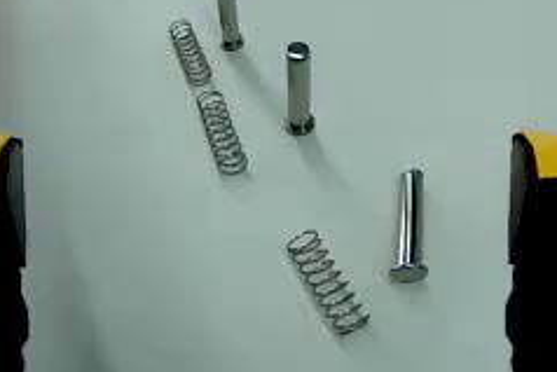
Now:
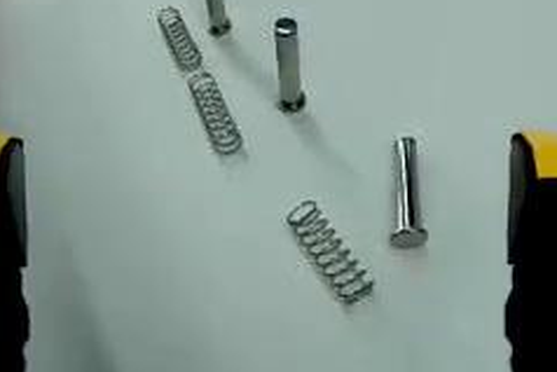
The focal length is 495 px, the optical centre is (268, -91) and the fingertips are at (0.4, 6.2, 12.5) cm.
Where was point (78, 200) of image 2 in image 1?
[81, 201]
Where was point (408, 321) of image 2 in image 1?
[404, 351]
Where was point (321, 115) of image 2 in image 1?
[328, 139]
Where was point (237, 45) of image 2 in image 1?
[248, 61]
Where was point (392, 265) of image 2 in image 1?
[390, 298]
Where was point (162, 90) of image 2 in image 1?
[170, 102]
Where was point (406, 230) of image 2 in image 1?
[406, 266]
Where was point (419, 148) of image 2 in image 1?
[425, 181]
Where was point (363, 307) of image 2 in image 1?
[359, 339]
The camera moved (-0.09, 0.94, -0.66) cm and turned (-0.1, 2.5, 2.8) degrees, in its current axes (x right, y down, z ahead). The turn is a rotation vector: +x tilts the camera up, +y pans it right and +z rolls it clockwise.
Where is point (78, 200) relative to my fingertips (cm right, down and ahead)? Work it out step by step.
In image 1: (81, 201)
Lens distortion: too large to triangulate
Depth by eye ≈ 20.4 cm
Right of the camera ≈ -9.5 cm
Down from the camera ≈ 14.6 cm
From the fingertips = (right, down, depth) - fingertips = (-9.5, 14.6, 20.4) - (0.4, 6.2, 12.5) = (-9.9, 8.4, 7.9) cm
Between the fingers? no
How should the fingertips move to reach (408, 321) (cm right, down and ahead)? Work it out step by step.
In image 1: (404, 351)
Lens distortion: too large to triangulate
Depth by eye ≈ 14.0 cm
Right of the camera ≈ 5.6 cm
Down from the camera ≈ 16.5 cm
From the fingertips = (right, down, depth) - fingertips = (5.6, 16.5, 14.0) - (0.4, 6.2, 12.5) = (5.2, 10.3, 1.5) cm
Between the fingers? no
